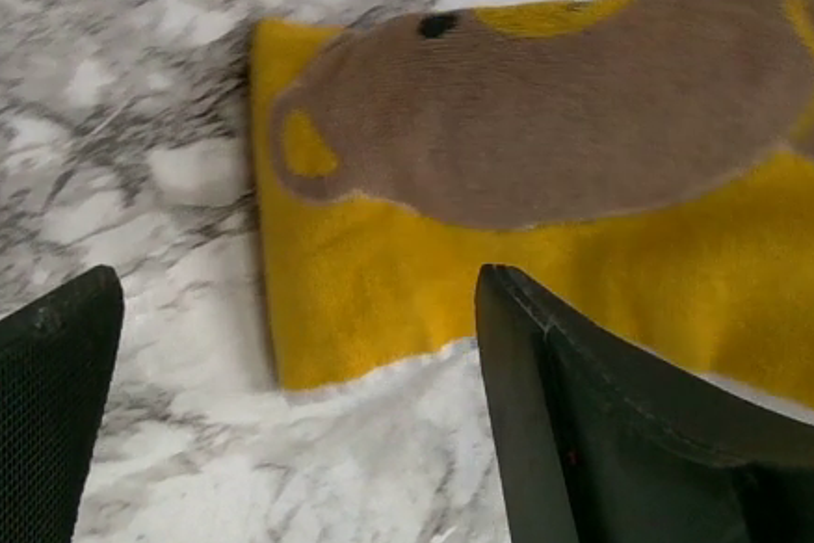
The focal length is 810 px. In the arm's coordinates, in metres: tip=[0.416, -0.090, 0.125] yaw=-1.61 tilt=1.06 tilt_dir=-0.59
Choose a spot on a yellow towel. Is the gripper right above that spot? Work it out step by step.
Yellow towel: pixel (764, 158)
Spot straight below the gripper: (41, 238)
Gap right in the picture ≈ 0.116 m
Gap up in the picture ≈ 0.023 m
Picture right, in the arm's axes = (cos(yaw), sin(yaw)) = (cos(-1.61), sin(-1.61)) = (-0.039, -0.999)
Picture up, in the arm's axes = (-sin(yaw), cos(yaw)) = (0.999, -0.039)
Move = gap right * picture right + gap up * picture up = 0.116 * (-0.039, -0.999) + 0.023 * (0.999, -0.039) = (0.018, -0.117) m
Target = tip + move = (0.416, -0.090) + (0.018, -0.117) = (0.434, -0.207) m
Distance to move = sqrt(0.018^2 + (-0.117)^2) = 0.118 m
Lined up (within 0.02 m)? 0.118 >= 0.02, so no
